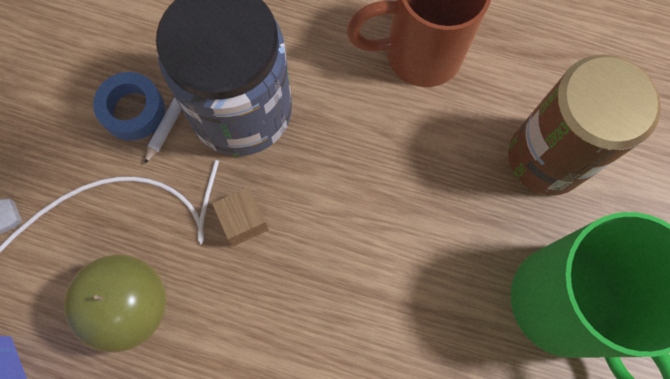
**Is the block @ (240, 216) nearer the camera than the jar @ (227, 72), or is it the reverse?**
Pretty sure it's the jar.

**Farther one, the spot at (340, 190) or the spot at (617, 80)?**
The spot at (340, 190) is further away.

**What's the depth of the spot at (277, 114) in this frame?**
That's 46.5 centimetres.

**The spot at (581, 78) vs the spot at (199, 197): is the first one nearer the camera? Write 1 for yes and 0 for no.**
1

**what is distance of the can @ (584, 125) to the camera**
The depth is 39.1 centimetres.

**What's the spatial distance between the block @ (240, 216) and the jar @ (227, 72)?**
Approximately 11.8 centimetres.

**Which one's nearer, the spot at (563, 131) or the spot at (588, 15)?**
Going with the spot at (563, 131).

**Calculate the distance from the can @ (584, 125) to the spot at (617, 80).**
Around 3.9 centimetres.

